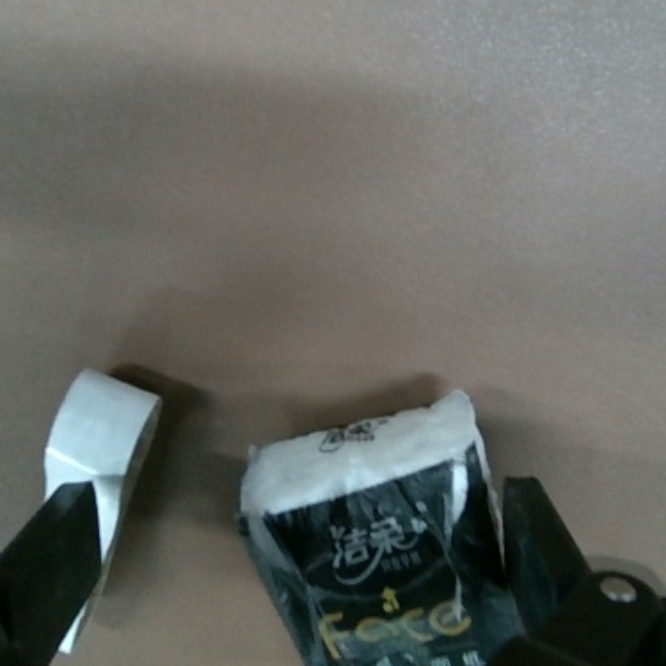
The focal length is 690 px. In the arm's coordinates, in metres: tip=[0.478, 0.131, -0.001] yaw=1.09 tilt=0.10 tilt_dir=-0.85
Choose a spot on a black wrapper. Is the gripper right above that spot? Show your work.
Black wrapper: at (368, 562)
Where the gripper would land: (302, 492)
Error right in the image ≈ 0.016 m
Error up in the image ≈ 0.002 m
Image right, in the arm's axes = (cos(yaw), sin(yaw)) = (cos(1.09), sin(1.09)) = (0.462, 0.887)
Image up, in the arm's axes = (-sin(yaw), cos(yaw)) = (-0.887, 0.462)
Move = error right * image right + error up * image up = 0.016 * (0.462, 0.887) + 0.002 * (-0.887, 0.462) = (0.006, 0.015) m
New position = tip + move = (0.478, 0.131) + (0.006, 0.015) = (0.484, 0.146) m
Distance to move = sqrt(0.006^2 + 0.015^2) = 0.016 m
Lined up (within 0.02 m)? 0.016 < 0.02, so yes
